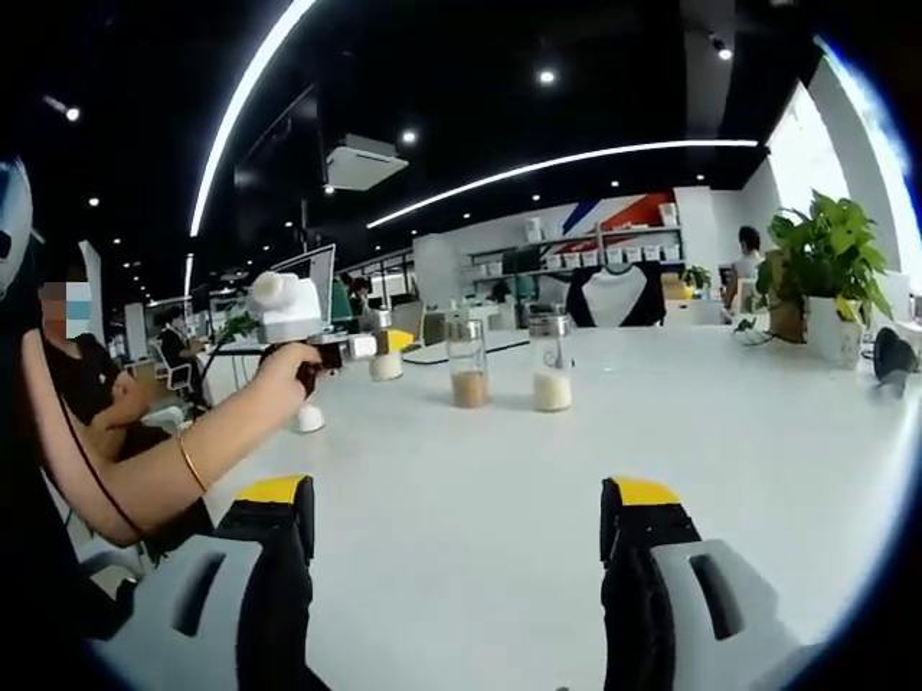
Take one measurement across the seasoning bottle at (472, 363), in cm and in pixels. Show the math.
True size ≈ 5.1 cm
Edges: (450, 365), (485, 362)
Size in the image = sqrt((485 - 450)^2 + (365 - 362)^2) = 35 px
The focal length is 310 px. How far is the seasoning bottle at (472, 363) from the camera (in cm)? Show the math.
Distance from the camera = focal length * true size / size in the image = 310 * 5.1 / 35 = 45.2 cm
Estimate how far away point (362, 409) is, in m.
0.469
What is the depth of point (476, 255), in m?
5.754
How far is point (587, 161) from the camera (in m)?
3.672
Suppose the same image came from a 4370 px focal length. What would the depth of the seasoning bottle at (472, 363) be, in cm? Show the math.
Distance from the camera = focal length * true size / size in the image = 4370 * 5.1 / 35 = 636.8 cm
